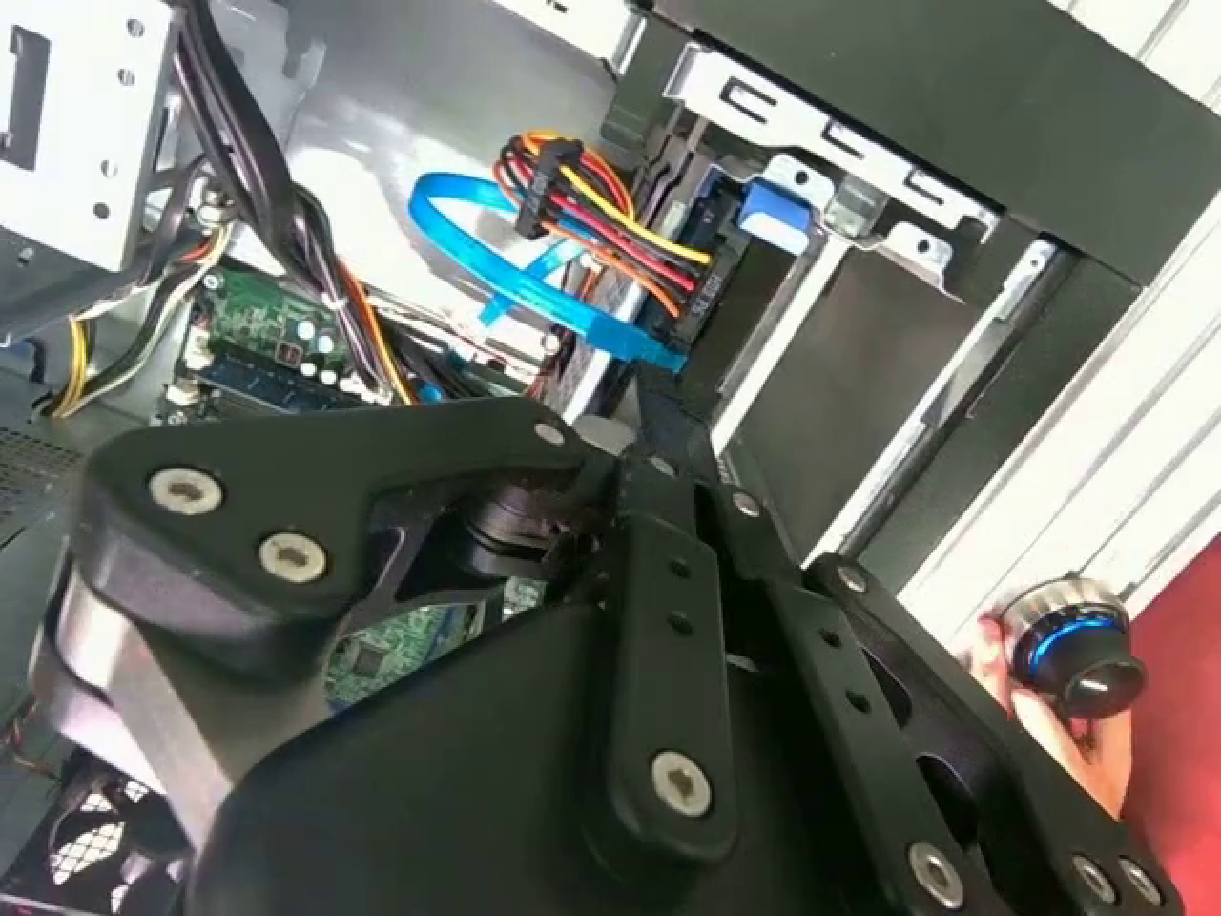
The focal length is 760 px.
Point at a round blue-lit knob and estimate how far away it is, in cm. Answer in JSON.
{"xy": [1075, 645], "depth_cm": 40.5}
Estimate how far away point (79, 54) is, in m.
0.156
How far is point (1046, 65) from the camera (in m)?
0.154
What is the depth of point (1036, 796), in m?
0.085
